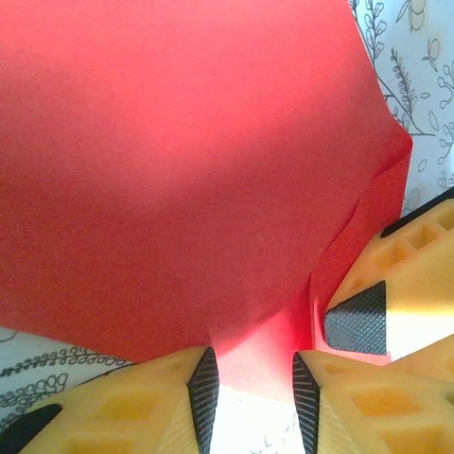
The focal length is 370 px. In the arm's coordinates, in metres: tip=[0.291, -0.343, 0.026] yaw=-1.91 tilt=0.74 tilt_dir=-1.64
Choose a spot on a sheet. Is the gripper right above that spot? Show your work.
Sheet: pixel (140, 170)
Spot straight below the gripper: (240, 346)
Offset right in the picture ~ -0.024 m
Offset up in the picture ~ 0.050 m
Picture right, in the arm's axes = (cos(yaw), sin(yaw)) = (cos(-1.91), sin(-1.91)) = (-0.333, -0.943)
Picture up, in the arm's axes = (-sin(yaw), cos(yaw)) = (0.943, -0.333)
Move = offset right * picture right + offset up * picture up = -0.024 * (-0.333, -0.943) + 0.050 * (0.943, -0.333) = (0.055, 0.006) m
Target = tip + move = (0.291, -0.343) + (0.055, 0.006) = (0.346, -0.337) m
Distance to move = sqrt(0.055**2 + 0.006**2) = 0.055 m
Lined up (within 0.02 m)? 0.055 >= 0.02, so no
